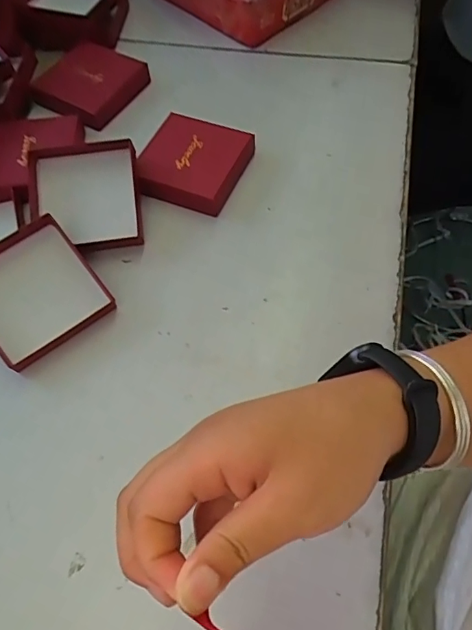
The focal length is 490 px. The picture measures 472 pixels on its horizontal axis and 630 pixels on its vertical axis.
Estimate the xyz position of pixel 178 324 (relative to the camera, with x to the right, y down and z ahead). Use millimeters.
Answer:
(-46, 8, 390)

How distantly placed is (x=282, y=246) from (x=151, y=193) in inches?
5.11

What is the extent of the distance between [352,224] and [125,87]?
0.902 feet

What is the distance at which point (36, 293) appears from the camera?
0.398m

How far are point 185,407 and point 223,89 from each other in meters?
0.357

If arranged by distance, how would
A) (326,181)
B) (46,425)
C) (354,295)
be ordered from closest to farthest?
(46,425)
(354,295)
(326,181)

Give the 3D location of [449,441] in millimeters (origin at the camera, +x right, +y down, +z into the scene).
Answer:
(104, 61, 238)

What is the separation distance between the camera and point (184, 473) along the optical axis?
18.5cm

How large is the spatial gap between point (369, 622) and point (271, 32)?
56.6 cm

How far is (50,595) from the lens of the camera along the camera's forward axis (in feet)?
0.990

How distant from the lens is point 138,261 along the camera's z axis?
0.422 meters

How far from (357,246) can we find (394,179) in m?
0.092

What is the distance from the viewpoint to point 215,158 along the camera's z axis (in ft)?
1.454

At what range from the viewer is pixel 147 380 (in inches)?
14.67

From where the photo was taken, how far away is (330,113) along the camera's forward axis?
507 mm

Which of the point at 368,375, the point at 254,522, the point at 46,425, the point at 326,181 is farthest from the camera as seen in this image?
the point at 326,181

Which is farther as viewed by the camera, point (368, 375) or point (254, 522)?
point (368, 375)

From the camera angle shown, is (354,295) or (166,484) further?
(354,295)

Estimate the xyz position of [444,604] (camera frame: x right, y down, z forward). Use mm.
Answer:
(130, 180, 306)

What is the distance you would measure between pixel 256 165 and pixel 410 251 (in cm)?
98.0

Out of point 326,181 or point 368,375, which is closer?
point 368,375

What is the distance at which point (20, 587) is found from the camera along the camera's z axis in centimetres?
30.6

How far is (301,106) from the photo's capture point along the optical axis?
20.50 inches
